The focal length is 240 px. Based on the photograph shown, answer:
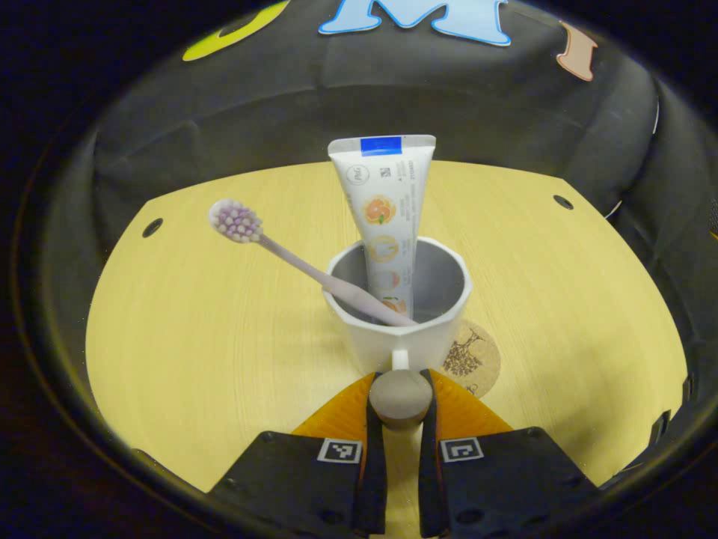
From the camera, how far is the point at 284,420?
17.3 centimetres

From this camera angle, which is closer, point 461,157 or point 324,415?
point 324,415

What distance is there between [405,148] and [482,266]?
22.8cm

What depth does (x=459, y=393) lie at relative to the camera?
0.316 feet

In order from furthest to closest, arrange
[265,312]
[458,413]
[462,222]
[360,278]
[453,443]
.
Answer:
[462,222] → [265,312] → [360,278] → [458,413] → [453,443]

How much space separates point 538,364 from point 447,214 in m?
0.267

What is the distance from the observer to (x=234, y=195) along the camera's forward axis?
396 millimetres

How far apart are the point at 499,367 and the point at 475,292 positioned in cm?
10.1

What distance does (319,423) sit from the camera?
80mm

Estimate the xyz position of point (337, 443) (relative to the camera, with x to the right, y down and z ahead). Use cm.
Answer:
(-1.1, 6.8, 6.3)

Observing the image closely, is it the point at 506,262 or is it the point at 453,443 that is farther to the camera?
the point at 506,262

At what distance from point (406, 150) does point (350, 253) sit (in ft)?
0.267

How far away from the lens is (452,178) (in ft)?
1.349

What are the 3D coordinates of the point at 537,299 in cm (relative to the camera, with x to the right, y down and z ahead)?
(21.9, 4.3, 23.5)

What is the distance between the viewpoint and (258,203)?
0.371 metres

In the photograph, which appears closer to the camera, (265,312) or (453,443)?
(453,443)

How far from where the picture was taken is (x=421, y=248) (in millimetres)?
158

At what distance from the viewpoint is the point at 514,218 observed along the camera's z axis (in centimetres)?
33.2

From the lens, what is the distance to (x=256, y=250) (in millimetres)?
300

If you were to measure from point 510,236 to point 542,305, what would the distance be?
0.437ft

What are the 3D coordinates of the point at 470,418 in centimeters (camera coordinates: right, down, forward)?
(4.3, 7.1, 7.3)

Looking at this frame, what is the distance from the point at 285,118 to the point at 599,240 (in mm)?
714

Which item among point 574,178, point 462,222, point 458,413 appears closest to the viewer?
point 458,413
